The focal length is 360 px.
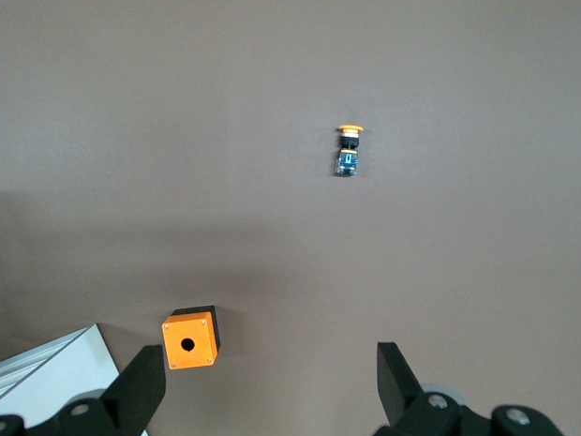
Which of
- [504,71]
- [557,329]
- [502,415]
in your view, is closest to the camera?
[502,415]

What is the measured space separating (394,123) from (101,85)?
48.3 cm

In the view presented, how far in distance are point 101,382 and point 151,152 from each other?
0.387 metres

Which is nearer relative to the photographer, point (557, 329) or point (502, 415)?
point (502, 415)

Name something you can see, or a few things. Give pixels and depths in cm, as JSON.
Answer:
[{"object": "orange box", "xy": [188, 339], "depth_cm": 58.8}]

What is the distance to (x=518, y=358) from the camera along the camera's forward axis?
0.637 meters

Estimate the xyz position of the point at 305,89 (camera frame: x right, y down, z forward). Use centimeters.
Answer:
(2.4, -20.8, 58.7)

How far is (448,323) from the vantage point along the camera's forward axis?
2.071 ft

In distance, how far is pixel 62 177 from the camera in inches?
23.98

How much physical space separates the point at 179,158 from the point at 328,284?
0.329 m

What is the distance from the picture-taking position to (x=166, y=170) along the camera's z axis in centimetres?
60.6

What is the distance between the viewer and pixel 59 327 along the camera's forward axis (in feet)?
2.100

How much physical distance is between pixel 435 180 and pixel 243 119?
0.334m

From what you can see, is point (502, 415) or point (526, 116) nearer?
point (502, 415)

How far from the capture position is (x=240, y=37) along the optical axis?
0.578m

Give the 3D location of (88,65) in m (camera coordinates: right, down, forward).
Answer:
(-0.327, -0.248, 0.587)

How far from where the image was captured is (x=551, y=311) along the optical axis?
2.053 ft

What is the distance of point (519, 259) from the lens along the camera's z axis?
2.019 feet
